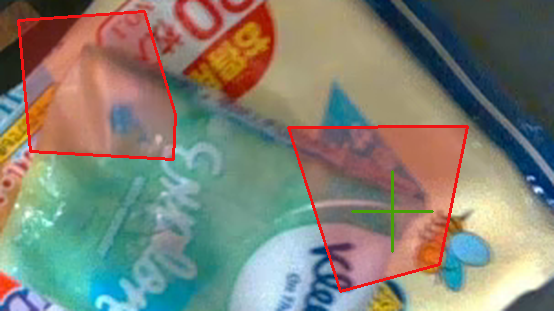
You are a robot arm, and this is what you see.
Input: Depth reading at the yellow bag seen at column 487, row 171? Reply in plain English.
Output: The yellow bag seen at column 487, row 171 has a depth from the camera of 0.146m.
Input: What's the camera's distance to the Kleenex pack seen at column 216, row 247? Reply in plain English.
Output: The camera sees the Kleenex pack seen at column 216, row 247 at a depth of 0.110m.
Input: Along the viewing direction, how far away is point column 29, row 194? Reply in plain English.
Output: The distance from the camera to point column 29, row 194 is 0.117m.
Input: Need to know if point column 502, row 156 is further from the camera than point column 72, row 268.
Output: Yes
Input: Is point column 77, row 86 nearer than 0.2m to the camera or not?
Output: Yes
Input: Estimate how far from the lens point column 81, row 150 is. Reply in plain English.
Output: The z-distance from the camera to point column 81, row 150 is 0.114m.
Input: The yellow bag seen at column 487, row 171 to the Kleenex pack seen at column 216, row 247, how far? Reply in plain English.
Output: The straight-line distance between the yellow bag seen at column 487, row 171 and the Kleenex pack seen at column 216, row 247 is 0.071m.
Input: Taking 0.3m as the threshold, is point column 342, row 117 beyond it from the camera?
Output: No
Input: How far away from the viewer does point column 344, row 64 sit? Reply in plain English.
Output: The distance from the camera to point column 344, row 64 is 0.140m.
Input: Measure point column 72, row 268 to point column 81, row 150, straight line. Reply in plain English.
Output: The 3D distance between point column 72, row 268 and point column 81, row 150 comes to 0.024m.
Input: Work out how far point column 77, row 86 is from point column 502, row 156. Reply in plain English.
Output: The distance separating point column 77, row 86 and point column 502, row 156 is roughly 0.099m.
